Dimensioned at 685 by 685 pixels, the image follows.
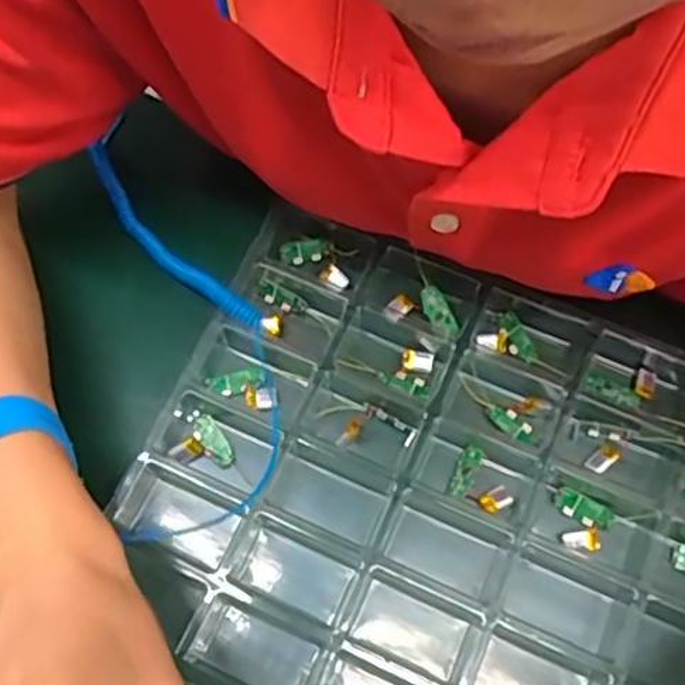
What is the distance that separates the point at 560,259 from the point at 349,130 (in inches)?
4.66

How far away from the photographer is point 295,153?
327 mm

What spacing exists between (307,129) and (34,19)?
0.110m

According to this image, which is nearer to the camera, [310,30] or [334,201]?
[310,30]

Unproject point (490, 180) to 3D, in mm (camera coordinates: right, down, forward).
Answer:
(50, -55, 271)

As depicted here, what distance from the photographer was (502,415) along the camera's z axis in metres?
0.397

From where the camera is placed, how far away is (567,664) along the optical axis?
1.177 ft

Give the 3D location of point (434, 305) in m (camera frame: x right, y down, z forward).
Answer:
(0.047, -0.019, 0.410)

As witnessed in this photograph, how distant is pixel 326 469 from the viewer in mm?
391

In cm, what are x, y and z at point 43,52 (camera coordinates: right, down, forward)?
(-11.7, -11.3, 31.3)

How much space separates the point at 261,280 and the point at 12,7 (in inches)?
6.81

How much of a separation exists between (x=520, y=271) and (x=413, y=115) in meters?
0.110

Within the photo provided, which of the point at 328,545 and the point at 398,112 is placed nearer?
the point at 398,112

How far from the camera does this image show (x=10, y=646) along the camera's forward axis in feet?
0.766

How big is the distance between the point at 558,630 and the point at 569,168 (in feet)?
0.724

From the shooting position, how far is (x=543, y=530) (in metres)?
0.380

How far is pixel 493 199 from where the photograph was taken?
272mm

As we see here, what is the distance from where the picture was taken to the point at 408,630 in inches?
14.35

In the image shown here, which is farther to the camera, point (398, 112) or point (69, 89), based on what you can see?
point (69, 89)

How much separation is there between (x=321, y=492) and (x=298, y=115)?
17.8cm

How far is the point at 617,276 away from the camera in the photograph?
32.8 centimetres

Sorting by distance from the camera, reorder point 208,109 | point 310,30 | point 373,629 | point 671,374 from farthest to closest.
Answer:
point 671,374 > point 373,629 > point 208,109 > point 310,30

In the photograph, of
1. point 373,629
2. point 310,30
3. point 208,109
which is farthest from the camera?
point 373,629
